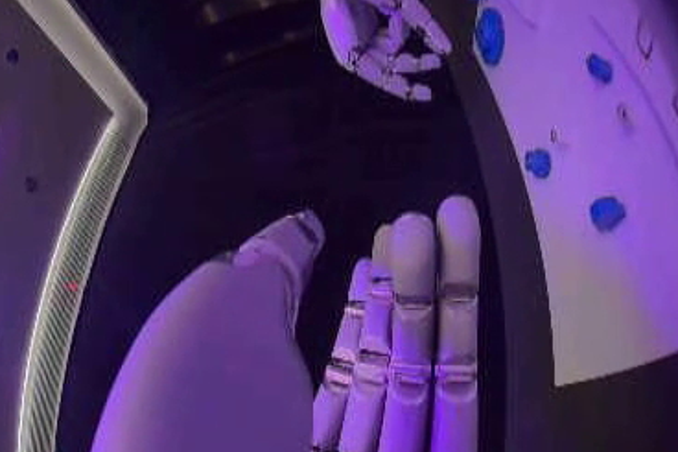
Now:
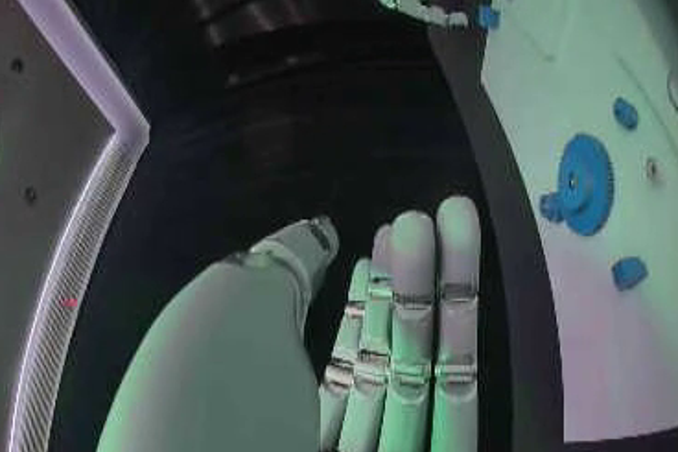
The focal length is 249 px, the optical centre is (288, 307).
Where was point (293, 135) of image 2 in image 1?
[292, 111]
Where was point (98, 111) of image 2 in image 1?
[95, 95]
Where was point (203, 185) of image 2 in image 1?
[203, 163]
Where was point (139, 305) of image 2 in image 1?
[142, 284]
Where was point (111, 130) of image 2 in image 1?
[109, 113]
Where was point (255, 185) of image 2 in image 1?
[254, 160]
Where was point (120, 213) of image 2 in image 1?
[121, 195]
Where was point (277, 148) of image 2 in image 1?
[276, 124]
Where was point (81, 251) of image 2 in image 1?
[83, 236]
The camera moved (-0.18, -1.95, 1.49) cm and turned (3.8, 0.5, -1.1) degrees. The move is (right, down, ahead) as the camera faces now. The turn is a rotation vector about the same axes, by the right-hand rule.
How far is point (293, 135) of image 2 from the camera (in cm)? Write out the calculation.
Same point in image 1: (292, 111)
Lens distortion: too large to triangulate
Depth by eye: about 88.1 cm
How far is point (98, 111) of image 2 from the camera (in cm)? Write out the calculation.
Same point in image 1: (95, 95)
Lens distortion: too large to triangulate
Depth by eye: about 99.6 cm
